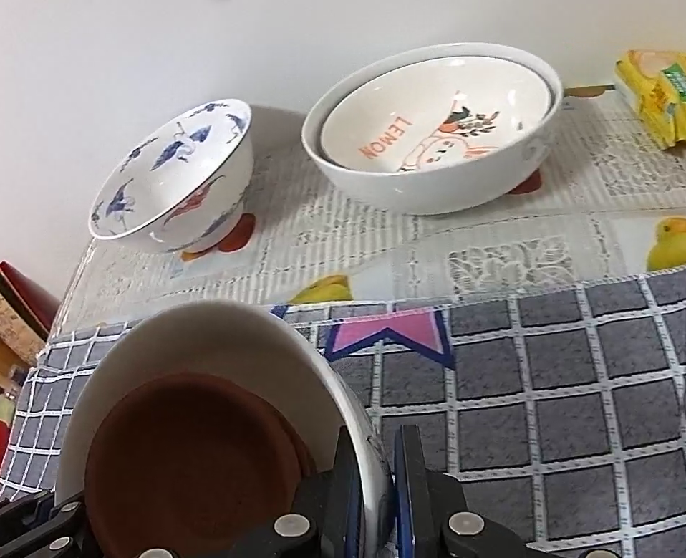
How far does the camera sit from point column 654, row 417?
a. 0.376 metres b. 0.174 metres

b

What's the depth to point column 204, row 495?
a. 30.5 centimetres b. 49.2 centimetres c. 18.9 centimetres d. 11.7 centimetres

d

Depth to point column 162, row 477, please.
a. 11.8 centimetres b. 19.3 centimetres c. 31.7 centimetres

a

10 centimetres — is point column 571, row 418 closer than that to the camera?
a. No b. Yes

a

